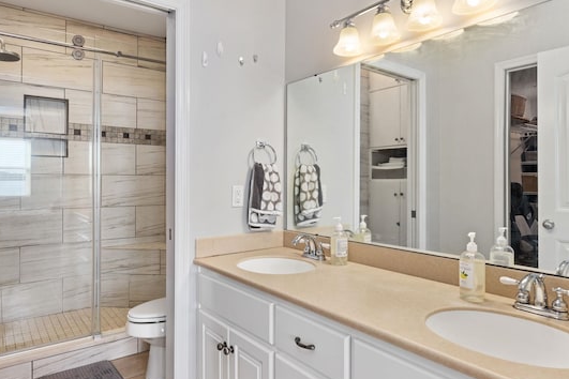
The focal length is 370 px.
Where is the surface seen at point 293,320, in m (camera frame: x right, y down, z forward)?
(0.03, 0.45, 1.30)

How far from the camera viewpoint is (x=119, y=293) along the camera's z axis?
3.33 meters

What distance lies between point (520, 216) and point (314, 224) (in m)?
1.12

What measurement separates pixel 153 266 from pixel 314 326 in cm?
253

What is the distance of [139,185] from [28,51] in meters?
1.31

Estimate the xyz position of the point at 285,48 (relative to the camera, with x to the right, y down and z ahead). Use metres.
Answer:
(0.01, -0.88, 2.29)

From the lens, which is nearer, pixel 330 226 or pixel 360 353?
pixel 360 353

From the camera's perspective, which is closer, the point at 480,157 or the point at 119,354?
the point at 480,157

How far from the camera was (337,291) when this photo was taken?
52.8 inches

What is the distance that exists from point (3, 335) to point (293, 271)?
7.29ft

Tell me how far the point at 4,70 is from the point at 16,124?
40 cm

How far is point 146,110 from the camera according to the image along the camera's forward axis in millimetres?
3430

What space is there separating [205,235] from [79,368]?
138 centimetres

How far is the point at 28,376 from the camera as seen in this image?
2.38 m

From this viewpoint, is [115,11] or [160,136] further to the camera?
[160,136]

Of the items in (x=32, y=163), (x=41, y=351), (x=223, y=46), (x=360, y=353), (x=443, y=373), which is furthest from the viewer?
(x=32, y=163)

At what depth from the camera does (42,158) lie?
10.00 ft

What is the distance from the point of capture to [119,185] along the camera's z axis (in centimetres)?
333

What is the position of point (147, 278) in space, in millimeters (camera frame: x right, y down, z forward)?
(-1206, 789, 3389)

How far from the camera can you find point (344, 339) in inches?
43.3

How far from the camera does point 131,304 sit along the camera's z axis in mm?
3354

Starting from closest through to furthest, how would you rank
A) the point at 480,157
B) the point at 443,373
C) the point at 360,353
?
the point at 443,373, the point at 360,353, the point at 480,157

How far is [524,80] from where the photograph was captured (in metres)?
1.23
